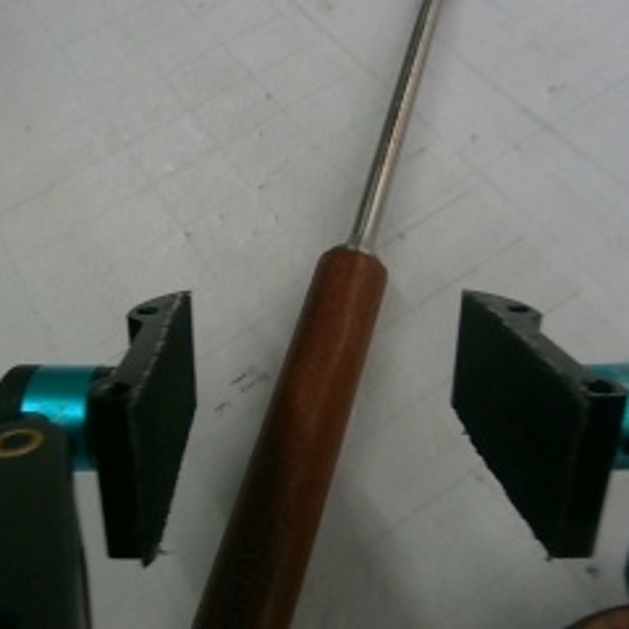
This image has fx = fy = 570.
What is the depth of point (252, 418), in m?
0.134
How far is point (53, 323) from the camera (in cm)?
15.4
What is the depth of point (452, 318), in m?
0.139
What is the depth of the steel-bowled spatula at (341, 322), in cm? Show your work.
Real span: about 1.6 cm
Edge pixels: (301, 309), (371, 332)
Span in the image = sqrt((371 - 301)^2 + (332 - 309)^2) = 74 px
Distance from the camera = focal length * real span / span in the image = 570 * 1.6 / 74 = 12.3 cm
